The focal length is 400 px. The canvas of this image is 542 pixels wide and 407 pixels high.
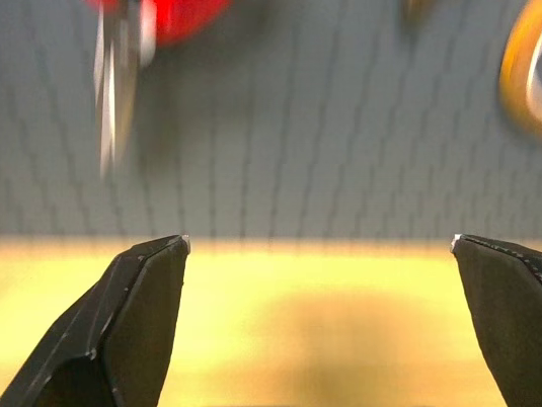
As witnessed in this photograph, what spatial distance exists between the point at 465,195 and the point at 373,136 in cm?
11.0

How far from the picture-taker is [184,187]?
0.307 meters

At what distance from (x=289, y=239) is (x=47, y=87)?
20.7 cm

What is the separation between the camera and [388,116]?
0.275 m

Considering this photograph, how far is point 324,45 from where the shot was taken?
23.8 cm

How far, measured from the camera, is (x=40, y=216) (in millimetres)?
322

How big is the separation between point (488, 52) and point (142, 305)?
0.258 metres

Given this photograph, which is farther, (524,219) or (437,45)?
(524,219)

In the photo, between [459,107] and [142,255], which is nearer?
[142,255]

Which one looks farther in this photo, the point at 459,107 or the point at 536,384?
the point at 459,107

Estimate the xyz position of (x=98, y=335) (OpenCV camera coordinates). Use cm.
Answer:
(-2.7, 2.1, 6.3)

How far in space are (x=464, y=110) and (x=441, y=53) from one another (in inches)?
1.95

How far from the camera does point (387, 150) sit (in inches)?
11.59

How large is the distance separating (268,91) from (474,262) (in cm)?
18.9

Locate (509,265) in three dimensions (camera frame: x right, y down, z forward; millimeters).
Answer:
(49, 13, 79)

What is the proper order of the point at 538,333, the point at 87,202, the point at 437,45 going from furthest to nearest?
the point at 87,202, the point at 437,45, the point at 538,333

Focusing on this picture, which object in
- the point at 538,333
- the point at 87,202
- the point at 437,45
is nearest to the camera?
the point at 538,333

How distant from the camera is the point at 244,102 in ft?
0.851

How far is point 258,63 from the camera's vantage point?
24.1cm

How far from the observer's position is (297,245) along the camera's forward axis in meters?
0.343

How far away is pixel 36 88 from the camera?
24.7 cm

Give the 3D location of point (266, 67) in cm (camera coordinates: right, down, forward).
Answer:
(-0.2, -8.2, 24.3)

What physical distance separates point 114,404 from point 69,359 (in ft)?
0.037
